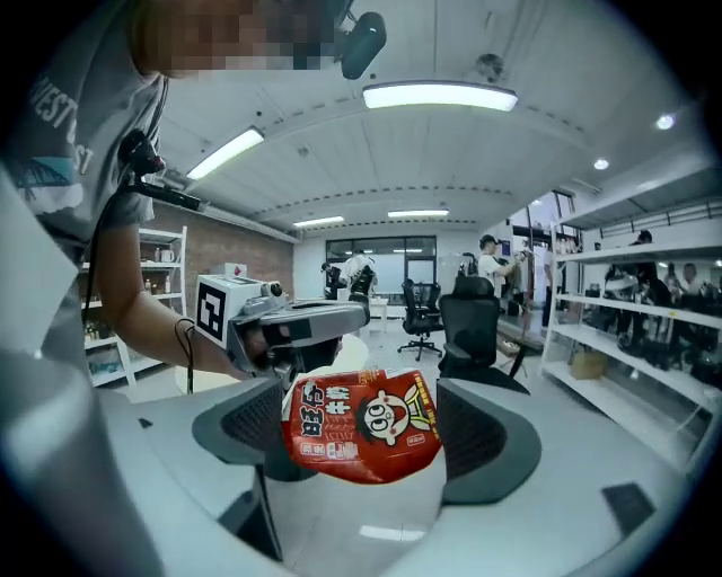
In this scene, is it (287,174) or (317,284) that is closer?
(287,174)

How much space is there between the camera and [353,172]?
2663mm

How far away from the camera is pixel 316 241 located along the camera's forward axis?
5.334 metres

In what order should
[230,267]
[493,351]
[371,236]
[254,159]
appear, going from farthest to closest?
[371,236], [230,267], [254,159], [493,351]

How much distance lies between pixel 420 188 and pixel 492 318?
122.46 inches

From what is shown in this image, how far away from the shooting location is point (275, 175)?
2544 mm

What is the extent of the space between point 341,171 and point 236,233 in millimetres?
2869

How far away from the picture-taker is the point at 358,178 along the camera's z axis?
2.861m

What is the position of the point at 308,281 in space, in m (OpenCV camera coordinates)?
(-1.642, -0.507, 5.490)

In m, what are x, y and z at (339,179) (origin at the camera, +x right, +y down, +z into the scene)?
(-0.367, -2.249, 2.881)

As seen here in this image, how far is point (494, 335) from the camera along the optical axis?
1149 mm

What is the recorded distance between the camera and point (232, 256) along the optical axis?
3448mm

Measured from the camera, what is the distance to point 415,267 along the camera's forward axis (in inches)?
200.51

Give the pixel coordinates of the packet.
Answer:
[362,426]

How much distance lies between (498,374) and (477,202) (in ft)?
12.849

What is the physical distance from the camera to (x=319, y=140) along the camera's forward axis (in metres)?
1.815

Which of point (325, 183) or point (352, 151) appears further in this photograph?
point (325, 183)

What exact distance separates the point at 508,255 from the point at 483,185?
10.033 feet
